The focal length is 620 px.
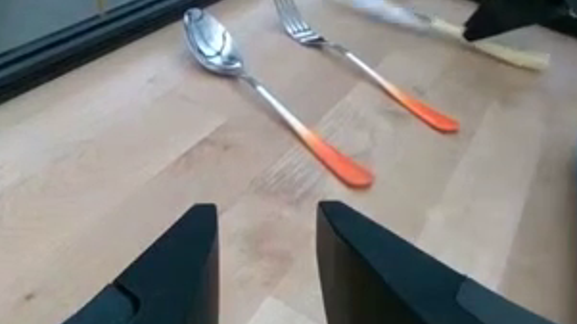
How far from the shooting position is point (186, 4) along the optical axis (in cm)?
54.2

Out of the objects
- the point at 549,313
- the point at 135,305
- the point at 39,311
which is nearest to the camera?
the point at 135,305

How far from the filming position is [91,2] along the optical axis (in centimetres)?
233.3

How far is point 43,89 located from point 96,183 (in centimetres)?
10.2

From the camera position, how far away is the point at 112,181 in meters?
0.350

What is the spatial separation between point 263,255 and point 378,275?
0.258 m

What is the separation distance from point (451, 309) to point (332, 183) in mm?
327

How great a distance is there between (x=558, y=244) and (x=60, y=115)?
0.318 m

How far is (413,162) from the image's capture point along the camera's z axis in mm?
439

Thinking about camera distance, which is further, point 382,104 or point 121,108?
point 382,104

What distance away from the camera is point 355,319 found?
9.0 centimetres

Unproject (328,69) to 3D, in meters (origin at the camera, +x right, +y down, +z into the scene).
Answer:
(0.031, -0.076, 0.518)

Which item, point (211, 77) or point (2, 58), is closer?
point (2, 58)

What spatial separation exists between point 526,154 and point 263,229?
231 mm

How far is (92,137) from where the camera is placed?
1.236 ft

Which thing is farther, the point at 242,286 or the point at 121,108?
the point at 121,108

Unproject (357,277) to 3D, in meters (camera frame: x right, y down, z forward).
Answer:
(0.009, 0.015, 0.088)

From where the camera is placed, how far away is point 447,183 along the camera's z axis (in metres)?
0.427

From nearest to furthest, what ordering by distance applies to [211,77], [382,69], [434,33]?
[211,77]
[382,69]
[434,33]

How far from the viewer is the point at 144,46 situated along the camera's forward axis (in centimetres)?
47.8

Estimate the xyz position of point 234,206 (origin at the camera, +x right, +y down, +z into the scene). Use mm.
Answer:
(-32, 25, 359)

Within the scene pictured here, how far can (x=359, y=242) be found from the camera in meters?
0.090

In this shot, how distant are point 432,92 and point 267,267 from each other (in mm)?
261
